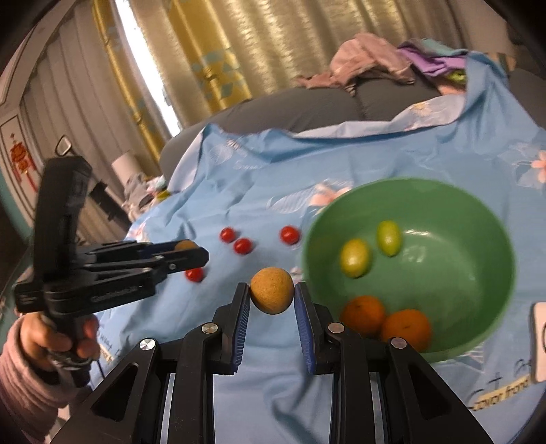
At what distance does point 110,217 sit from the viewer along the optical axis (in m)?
1.17

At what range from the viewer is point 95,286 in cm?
8.9

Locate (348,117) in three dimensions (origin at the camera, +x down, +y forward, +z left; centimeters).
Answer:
(-33.0, 50.0, -21.6)

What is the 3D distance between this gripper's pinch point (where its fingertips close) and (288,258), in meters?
0.16

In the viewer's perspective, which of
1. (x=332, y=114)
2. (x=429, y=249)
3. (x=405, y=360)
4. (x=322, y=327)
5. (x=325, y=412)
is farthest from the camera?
(x=332, y=114)

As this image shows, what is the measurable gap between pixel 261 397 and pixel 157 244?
0.17 m

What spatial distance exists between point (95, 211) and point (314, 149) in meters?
2.01

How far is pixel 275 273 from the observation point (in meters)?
0.12

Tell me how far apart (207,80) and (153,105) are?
1.114 feet

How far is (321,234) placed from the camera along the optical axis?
0.692 ft

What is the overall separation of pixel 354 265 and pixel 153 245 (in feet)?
0.68

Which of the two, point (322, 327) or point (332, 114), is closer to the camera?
point (322, 327)

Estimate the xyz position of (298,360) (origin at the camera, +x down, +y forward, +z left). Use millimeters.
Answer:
(101, 147, -21)

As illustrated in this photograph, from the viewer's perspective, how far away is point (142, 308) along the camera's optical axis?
280 millimetres

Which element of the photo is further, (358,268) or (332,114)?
(332,114)

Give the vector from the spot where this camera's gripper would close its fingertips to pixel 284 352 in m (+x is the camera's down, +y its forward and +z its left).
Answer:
(0.063, 0.029, -0.010)

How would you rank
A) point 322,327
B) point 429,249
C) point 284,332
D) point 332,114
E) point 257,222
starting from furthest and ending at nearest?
point 332,114, point 257,222, point 429,249, point 284,332, point 322,327

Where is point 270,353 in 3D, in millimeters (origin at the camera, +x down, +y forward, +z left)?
(104, 164, 2)

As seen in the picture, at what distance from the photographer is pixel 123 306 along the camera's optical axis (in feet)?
1.06

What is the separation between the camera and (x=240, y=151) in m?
0.61

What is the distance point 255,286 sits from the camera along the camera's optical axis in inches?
4.47

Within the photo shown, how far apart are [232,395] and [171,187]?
0.74 metres

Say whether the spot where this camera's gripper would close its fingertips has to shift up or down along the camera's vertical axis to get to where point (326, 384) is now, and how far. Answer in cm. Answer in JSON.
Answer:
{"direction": "down", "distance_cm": 9.3}

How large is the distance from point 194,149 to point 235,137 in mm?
183

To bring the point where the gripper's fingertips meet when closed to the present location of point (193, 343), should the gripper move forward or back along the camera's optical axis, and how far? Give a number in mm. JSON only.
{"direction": "back", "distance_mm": 63}

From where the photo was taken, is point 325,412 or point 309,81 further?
point 309,81

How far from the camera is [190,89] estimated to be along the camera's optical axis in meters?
0.88
